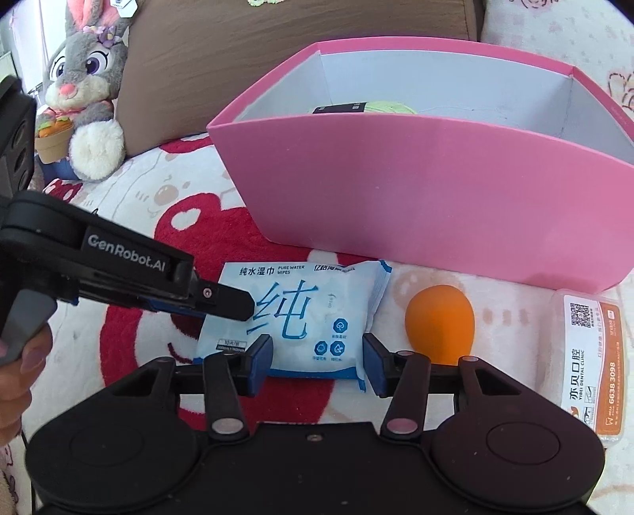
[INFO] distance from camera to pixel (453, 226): 15.3 centimetres
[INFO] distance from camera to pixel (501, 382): 7.1 centimetres
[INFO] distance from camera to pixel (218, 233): 25.7 centimetres
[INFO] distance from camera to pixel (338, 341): 13.9 centimetres
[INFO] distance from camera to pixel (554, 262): 13.8 centimetres
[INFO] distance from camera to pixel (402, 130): 11.6 centimetres
